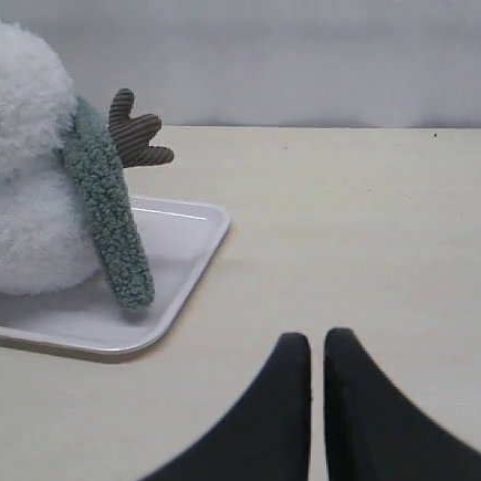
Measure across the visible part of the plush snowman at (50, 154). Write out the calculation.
True size: about 16.1 cm
Edges: (36, 293), (60, 61)
Size in pixels = sqrt((60 - 36)^2 + (293 - 61)^2) = 233 px
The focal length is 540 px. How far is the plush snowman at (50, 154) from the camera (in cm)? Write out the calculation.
Depth = focal length * true size / size in pixels = 540 * 16.1 / 233 = 37.3 cm
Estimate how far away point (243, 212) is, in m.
0.521
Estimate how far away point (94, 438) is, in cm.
31.4
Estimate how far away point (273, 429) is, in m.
0.076
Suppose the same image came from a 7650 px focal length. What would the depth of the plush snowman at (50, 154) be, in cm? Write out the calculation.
Depth = focal length * true size / size in pixels = 7650 * 16.1 / 233 = 528.6 cm
